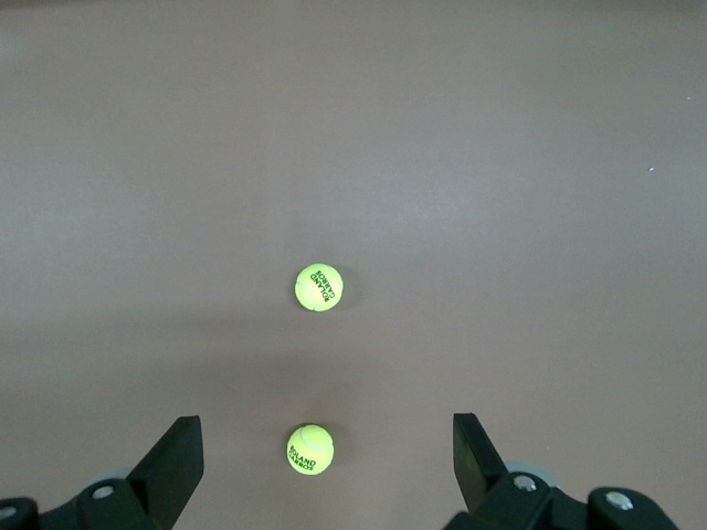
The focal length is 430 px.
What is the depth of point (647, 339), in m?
0.656
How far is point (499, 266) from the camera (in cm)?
64.7
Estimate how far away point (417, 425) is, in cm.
65.9
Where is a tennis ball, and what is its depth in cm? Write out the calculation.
Location: (310, 446)
Edge pixels: (287, 449), (333, 449)
Size in the image = 333 - 287 = 46 px
Physical size ≈ 6.6 cm
Depth = focal length · physical size / size in the image = 430 · 6.6 / 46 = 61.7 cm
